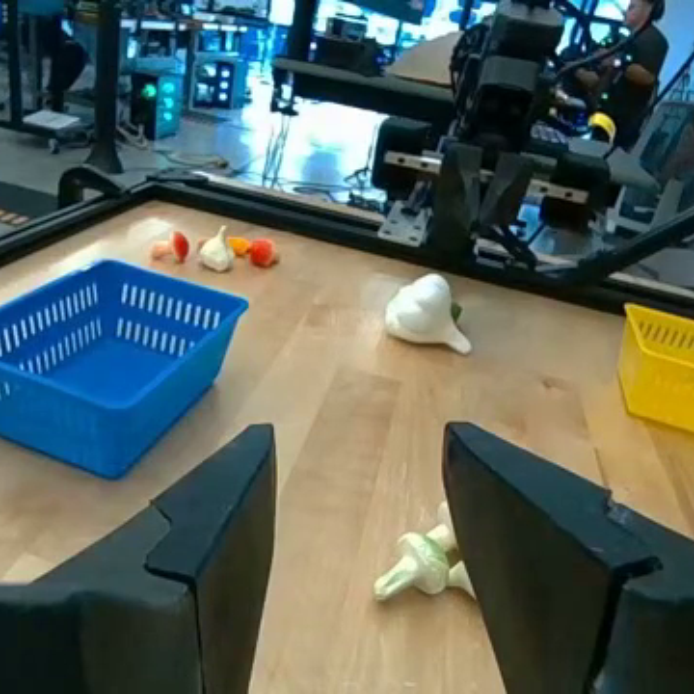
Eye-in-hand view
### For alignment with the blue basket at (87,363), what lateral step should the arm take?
left: 0.152 meters

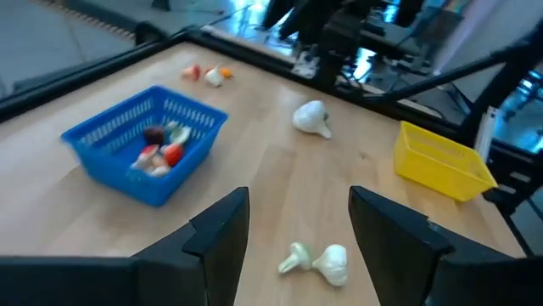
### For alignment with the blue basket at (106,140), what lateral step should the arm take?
left: 0.201 meters

